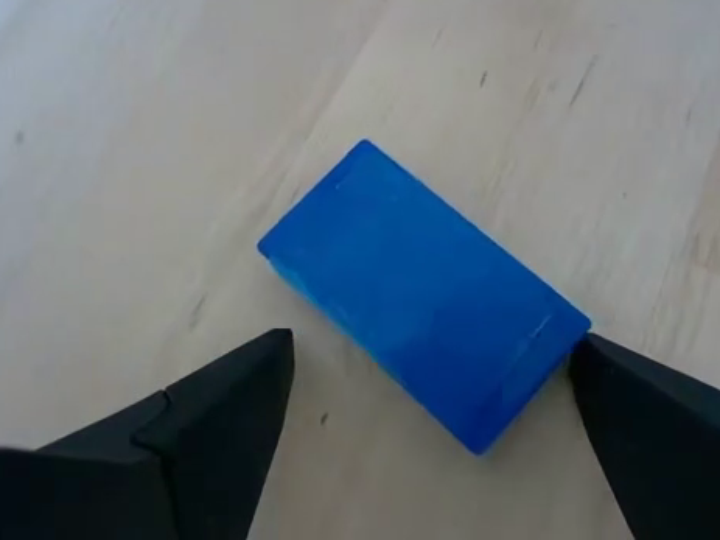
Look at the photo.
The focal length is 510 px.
2.1 centimetres wide hole, the blue block at (465, 327) pass or not
Write 1 for yes and 0 for no. Answer: 0
Please estimate the real-world length of the blue block at (465, 327), taking its longest visible dimension. Roughly is fine. Don't use digits. Answer: Six centimetres.
